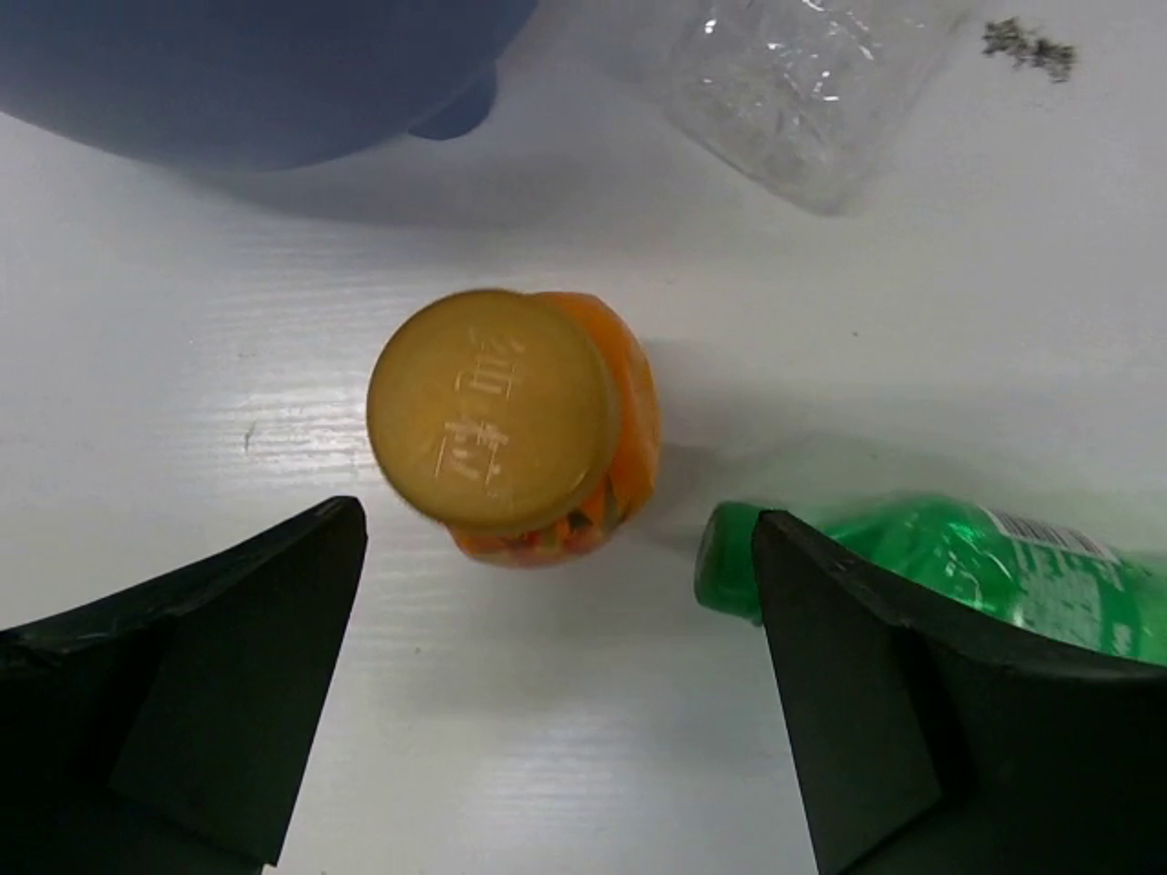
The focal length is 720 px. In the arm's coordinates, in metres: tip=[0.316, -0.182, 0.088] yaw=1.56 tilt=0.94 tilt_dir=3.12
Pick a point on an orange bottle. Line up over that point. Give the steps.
Orange bottle: at (516, 414)
Spot straight below the gripper: (554, 524)
Error right in the picture ≈ -0.004 m
Error up in the picture ≈ 0.019 m
Picture right, in the arm's axes = (cos(yaw), sin(yaw)) = (cos(1.56), sin(1.56)) = (0.011, 1.000)
Picture up, in the arm's axes = (-sin(yaw), cos(yaw)) = (-1.000, 0.011)
Move = error right × picture right + error up × picture up = -0.004 × (0.011, 1.000) + 0.019 × (-1.000, 0.011) = (-0.019, -0.004) m
New position = tip + move = (0.316, -0.182) + (-0.019, -0.004) = (0.297, -0.186) m
Distance to move = √((-0.019)² + (-0.004)²) = 0.019 m
Lined up before moving (within 0.02 m)? 0.019 < 0.02, so yes
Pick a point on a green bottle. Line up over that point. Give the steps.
Green bottle: at (1034, 575)
Spot straight below the gripper: (554, 524)
Error right in the picture ≈ 0.111 m
Error up in the picture ≈ -0.012 m
Picture right, in the arm's axes = (cos(yaw), sin(yaw)) = (cos(1.56), sin(1.56)) = (0.011, 1.000)
Picture up, in the arm's axes = (-sin(yaw), cos(yaw)) = (-1.000, 0.011)
Move = error right × picture right + error up × picture up = 0.111 × (0.011, 1.000) + (-0.012) × (-1.000, 0.011) = (0.013, 0.111) m
New position = tip + move = (0.316, -0.182) + (0.013, 0.111) = (0.329, -0.071) m
Distance to move = √(0.013² + 0.111²) = 0.112 m
Lined up before moving (within 0.02 m)? 0.112 ≥ 0.02, so no
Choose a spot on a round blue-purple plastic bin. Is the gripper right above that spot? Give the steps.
Round blue-purple plastic bin: at (179, 82)
Spot straight below the gripper: (554, 524)
Error right in the picture ≈ -0.082 m
Error up in the picture ≈ 0.095 m
Picture right, in the arm's axes = (cos(yaw), sin(yaw)) = (cos(1.56), sin(1.56)) = (0.011, 1.000)
Picture up, in the arm's axes = (-sin(yaw), cos(yaw)) = (-1.000, 0.011)
Move = error right × picture right + error up × picture up = -0.082 × (0.011, 1.000) + 0.095 × (-1.000, 0.011) = (-0.096, -0.081) m
New position = tip + move = (0.316, -0.182) + (-0.096, -0.081) = (0.220, -0.263) m
Distance to move = √((-0.096)² + (-0.081)²) = 0.126 m
Lined up (within 0.02 m)? 0.126 ≥ 0.02, so no
